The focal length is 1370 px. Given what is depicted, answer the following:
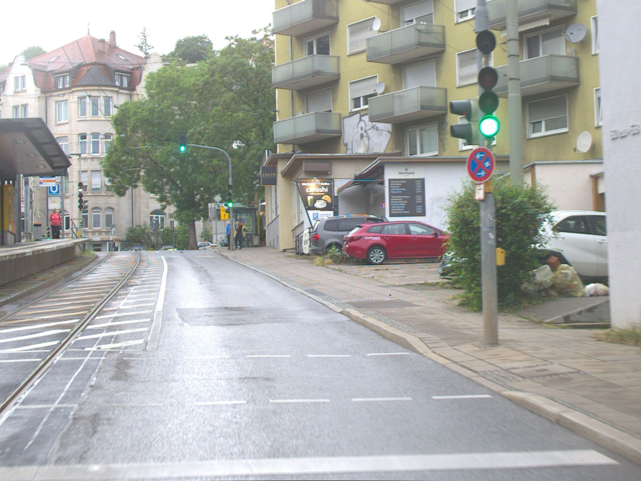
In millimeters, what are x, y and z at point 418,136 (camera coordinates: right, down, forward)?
(4447, -4705, 62373)

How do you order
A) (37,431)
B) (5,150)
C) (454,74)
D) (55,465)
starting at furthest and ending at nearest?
(454,74)
(5,150)
(37,431)
(55,465)

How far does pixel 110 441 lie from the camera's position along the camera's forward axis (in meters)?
9.50

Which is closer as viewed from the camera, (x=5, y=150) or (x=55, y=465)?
(x=55, y=465)

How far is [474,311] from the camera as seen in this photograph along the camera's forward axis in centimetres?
2133

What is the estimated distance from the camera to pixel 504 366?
13.8 metres

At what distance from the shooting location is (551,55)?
53.0m

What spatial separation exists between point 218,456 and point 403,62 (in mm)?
55464

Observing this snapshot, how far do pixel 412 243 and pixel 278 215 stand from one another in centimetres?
3393

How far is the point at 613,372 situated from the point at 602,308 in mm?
7201

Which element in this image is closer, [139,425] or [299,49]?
[139,425]

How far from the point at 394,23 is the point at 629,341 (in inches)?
1937

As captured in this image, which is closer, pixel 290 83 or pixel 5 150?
pixel 5 150

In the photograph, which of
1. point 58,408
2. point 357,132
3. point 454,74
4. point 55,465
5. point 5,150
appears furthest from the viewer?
point 357,132

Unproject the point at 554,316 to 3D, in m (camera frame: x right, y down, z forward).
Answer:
(3.40, 1.09, 19.95)

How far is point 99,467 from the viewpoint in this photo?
8.49m

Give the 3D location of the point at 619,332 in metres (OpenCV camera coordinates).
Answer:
(3.62, 1.10, 16.62)

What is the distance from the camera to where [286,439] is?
9.47 metres

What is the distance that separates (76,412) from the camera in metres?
10.8

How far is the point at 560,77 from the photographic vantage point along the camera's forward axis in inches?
2075

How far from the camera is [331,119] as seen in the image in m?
65.9

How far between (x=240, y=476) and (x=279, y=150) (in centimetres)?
6486

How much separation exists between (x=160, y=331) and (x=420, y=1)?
45.1 meters
